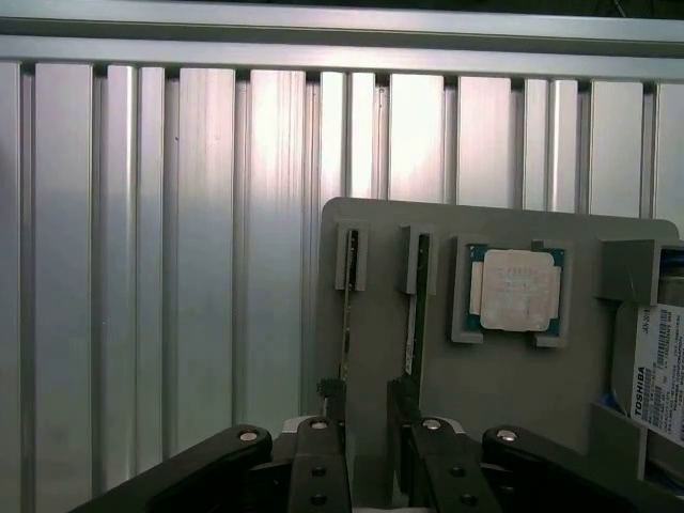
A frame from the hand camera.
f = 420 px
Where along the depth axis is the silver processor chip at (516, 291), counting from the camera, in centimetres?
22.2 centimetres

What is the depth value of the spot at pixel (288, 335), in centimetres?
23.9 centimetres

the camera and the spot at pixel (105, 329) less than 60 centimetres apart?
Yes

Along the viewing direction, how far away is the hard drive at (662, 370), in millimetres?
197 millimetres

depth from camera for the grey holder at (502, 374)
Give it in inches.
9.3 inches

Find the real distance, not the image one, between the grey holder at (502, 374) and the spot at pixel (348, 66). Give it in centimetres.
19.5 centimetres

